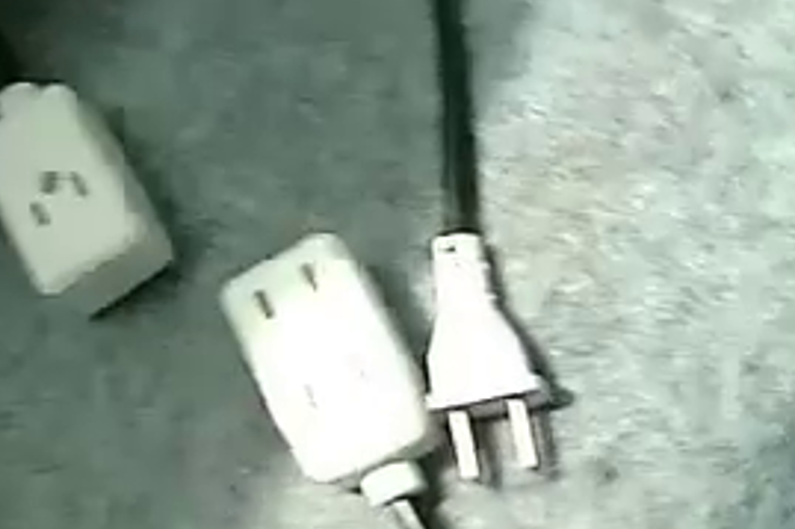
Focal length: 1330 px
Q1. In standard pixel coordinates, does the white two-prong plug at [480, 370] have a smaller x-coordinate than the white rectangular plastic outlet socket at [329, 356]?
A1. No

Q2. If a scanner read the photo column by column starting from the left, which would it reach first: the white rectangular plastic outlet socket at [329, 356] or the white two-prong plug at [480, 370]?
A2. The white rectangular plastic outlet socket

